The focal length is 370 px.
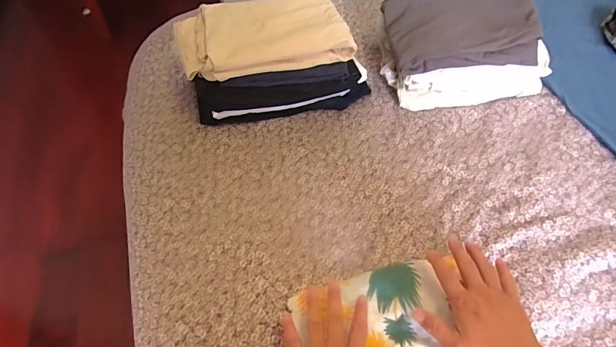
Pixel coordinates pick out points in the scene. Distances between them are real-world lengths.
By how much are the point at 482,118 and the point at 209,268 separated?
544mm

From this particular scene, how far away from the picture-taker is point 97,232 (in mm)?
1242

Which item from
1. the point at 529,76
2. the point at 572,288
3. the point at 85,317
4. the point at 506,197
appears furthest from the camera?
the point at 85,317

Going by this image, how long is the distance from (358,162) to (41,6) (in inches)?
74.50

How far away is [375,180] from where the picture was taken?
602 mm

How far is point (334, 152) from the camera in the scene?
628 mm

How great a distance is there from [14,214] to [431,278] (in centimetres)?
113.7

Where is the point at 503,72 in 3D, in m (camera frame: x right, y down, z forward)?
(0.356, -0.184, 0.684)

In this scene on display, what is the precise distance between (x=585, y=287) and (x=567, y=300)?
1.53 inches

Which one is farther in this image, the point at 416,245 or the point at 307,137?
the point at 307,137

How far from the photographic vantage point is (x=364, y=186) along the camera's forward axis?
0.594 metres

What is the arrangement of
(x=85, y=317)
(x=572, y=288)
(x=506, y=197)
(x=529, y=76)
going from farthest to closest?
1. (x=85, y=317)
2. (x=529, y=76)
3. (x=506, y=197)
4. (x=572, y=288)

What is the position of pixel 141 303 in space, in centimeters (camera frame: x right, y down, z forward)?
(-23.0, 17.9, 50.8)

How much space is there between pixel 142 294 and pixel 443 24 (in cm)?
65.5

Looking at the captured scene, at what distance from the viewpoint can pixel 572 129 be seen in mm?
684

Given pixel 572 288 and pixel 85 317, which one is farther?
pixel 85 317

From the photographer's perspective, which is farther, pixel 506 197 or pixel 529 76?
pixel 529 76

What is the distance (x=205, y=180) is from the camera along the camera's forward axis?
58.7cm

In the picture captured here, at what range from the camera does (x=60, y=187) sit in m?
1.183

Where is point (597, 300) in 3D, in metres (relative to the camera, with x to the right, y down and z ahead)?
(0.393, 0.172, 0.515)

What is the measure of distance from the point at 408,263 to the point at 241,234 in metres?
0.239

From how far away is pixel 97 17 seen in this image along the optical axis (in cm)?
147.7

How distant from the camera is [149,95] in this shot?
0.698 meters
